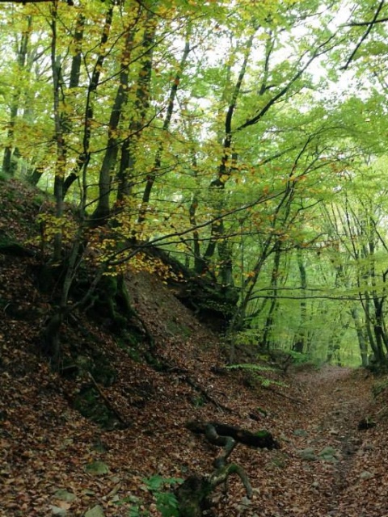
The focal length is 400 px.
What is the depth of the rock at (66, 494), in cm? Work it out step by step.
Opposite edges: (55, 490), (74, 500)
True span ≈ 27.9 cm
Span in the image = sqrt((74 - 55)^2 + (500 - 490)^2) = 21 px
Distance from the camera = focal length * true span / span in the image = 400 * 27.9 / 21 = 531.4 cm
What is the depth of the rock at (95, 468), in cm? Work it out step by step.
Opposite edges: (85, 468), (108, 468)
True span ≈ 36.3 cm
Span in the image = 108 - 85 = 23 px
Distance from the camera = focal length * true span / span in the image = 400 * 36.3 / 23 = 631.3 cm
